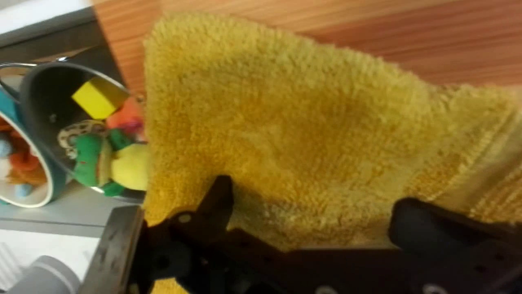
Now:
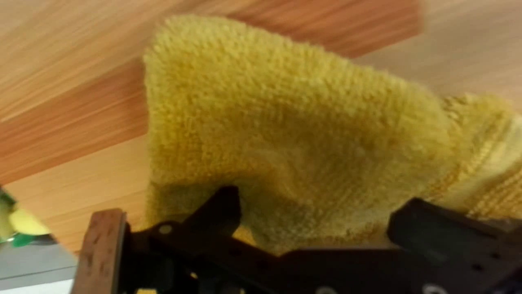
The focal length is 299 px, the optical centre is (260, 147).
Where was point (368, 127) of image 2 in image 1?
moved
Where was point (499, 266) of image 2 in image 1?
on the gripper
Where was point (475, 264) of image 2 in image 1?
on the gripper
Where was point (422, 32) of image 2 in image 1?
out of view
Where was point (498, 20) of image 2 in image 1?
out of view
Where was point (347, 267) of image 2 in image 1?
on the gripper
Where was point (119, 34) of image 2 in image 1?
out of view
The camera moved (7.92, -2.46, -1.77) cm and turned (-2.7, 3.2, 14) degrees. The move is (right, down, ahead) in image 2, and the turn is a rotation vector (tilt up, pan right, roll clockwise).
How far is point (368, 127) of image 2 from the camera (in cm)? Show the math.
In image 1: it moved, so can't triangulate
Estimated depth ~ 11.1 cm
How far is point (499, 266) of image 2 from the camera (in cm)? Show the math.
In image 1: it moves with the camera, so can't triangulate
Estimated depth ~ 7.8 cm
